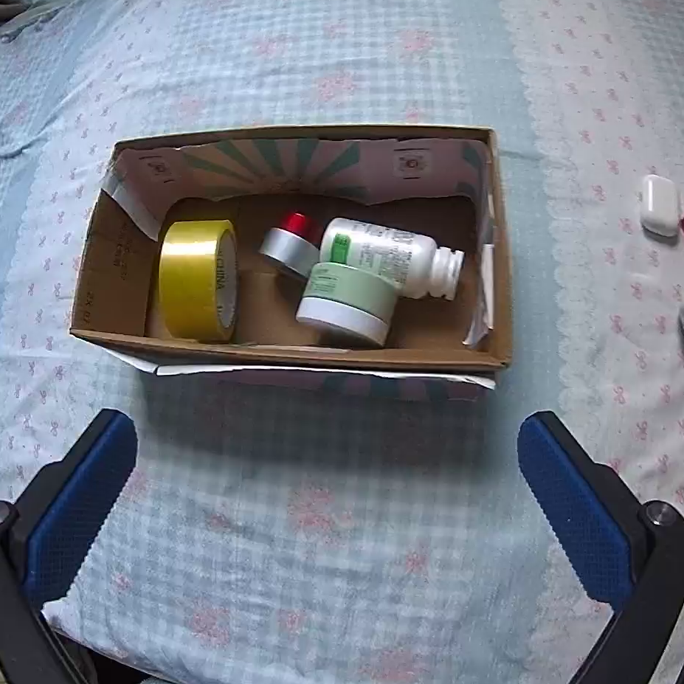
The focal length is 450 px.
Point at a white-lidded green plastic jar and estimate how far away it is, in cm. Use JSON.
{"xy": [345, 299], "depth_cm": 31.2}
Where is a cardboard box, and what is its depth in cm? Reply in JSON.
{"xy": [432, 180], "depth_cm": 35.6}
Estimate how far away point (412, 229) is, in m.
0.377
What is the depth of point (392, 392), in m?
0.342
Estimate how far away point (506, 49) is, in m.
0.415
